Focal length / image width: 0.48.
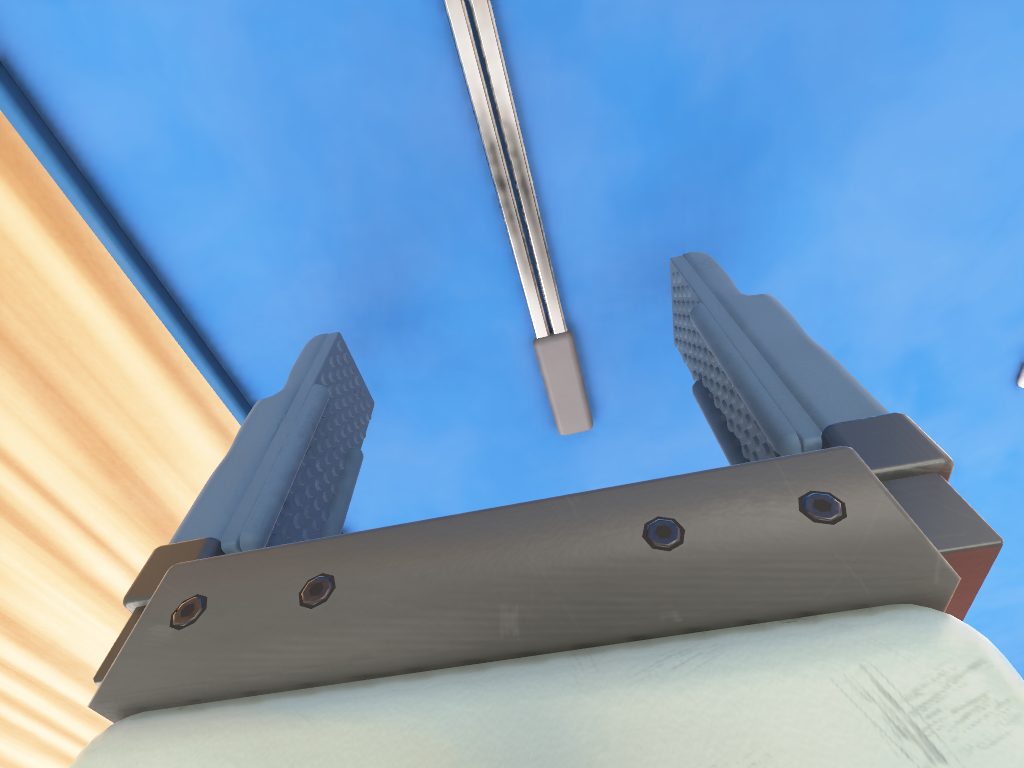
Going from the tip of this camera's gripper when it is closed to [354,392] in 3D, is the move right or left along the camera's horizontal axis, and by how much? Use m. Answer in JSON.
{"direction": "left", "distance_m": 0.046}

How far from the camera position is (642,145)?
14.3 cm

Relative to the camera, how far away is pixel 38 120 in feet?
0.437

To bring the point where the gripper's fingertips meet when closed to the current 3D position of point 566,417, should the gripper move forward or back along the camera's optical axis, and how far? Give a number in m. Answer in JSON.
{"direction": "forward", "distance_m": 0.039}

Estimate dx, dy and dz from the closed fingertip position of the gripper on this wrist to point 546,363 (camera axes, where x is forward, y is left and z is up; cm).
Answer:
(2.5, -1.3, -0.7)

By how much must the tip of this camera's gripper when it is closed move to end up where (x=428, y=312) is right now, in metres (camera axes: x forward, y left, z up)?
(0.018, 0.027, 0.010)

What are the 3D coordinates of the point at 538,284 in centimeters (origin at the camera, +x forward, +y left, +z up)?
(16.6, -0.9, 3.2)

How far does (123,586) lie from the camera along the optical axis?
268 mm

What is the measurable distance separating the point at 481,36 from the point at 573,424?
0.125 m

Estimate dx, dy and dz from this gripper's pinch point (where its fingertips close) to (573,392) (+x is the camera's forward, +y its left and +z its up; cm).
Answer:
(3.2, -2.3, -1.7)

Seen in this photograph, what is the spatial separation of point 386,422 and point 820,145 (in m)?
0.166

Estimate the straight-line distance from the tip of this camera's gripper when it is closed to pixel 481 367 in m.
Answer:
0.034

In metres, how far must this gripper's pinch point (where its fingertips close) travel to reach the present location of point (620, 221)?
0.048

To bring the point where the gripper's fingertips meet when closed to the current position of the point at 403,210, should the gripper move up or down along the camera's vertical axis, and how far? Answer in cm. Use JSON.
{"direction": "up", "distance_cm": 3.7}

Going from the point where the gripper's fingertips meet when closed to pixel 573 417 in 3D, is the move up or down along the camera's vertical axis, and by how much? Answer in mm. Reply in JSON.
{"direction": "down", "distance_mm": 27}

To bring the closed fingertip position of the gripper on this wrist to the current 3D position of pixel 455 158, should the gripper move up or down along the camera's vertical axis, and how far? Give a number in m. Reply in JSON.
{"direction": "up", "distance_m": 0.049}

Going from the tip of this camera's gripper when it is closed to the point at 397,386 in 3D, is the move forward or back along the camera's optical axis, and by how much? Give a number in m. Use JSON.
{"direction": "forward", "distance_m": 0.035}

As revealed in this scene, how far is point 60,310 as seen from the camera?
176 millimetres

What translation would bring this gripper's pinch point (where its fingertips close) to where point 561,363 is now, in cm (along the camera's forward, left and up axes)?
(2.5, -1.8, -0.7)
